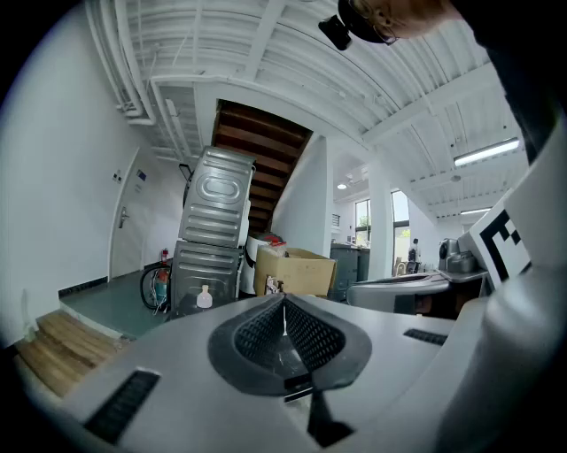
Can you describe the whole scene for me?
This is a wide, fisheye view of a white-walled indoor space with exposed beams and pipes on the ceiling. A staircase rises in the middle, with stacked grey cases and a cardboard box near it, and a door stands on the left. Part of a person's head leans in at the top, and a grey surface with a dark mesh-like piece fills the foreground.
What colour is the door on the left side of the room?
White.
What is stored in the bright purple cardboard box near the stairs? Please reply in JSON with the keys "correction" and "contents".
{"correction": "The cardboard box near the stairs is brown, not purple.", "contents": "can't be made out clearly"}
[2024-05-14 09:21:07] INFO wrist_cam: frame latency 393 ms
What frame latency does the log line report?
The log line reports a frame latency of 393 ms.
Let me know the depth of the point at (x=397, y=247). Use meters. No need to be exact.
Approximately 3.8 meters.
